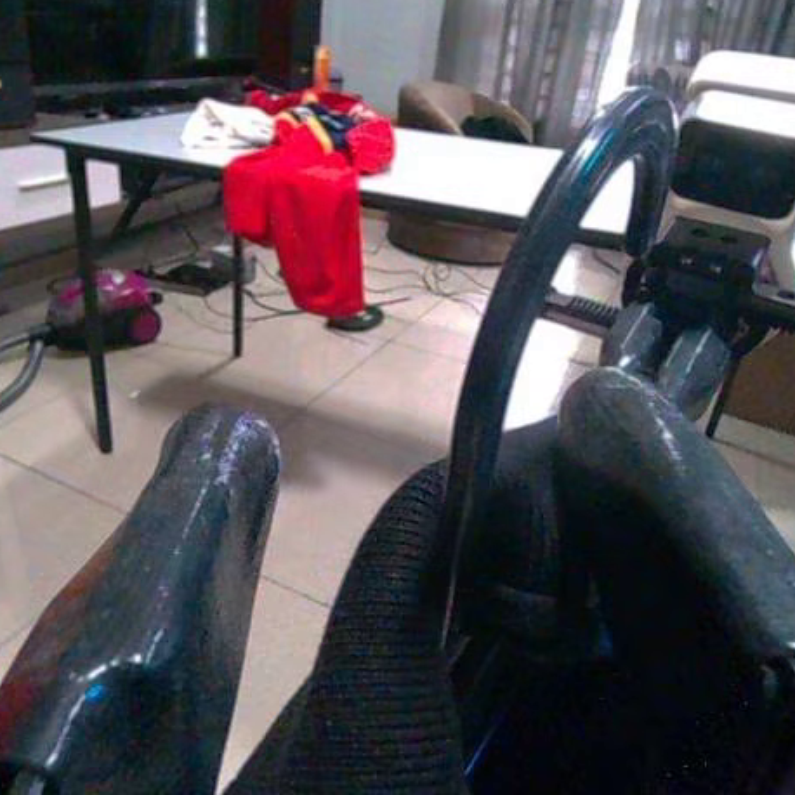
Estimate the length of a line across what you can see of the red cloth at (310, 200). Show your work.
True size ≈ 21.6 cm
Endpoints: (224, 184), (359, 209)
Apparent size = sqrt((359 - 224)^2 + (209 - 184)^2) = 137 px
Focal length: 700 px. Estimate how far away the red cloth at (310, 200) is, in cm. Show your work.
Depth = focal length * true size / apparent size = 700 * 21.6 / 137 = 110.4 cm
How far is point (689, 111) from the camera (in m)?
0.239
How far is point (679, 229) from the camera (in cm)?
25.9
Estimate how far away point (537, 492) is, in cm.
9.5
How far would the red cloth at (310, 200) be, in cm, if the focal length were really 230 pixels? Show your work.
Depth = focal length * true size / apparent size = 230 * 21.6 / 137 = 36.3 cm
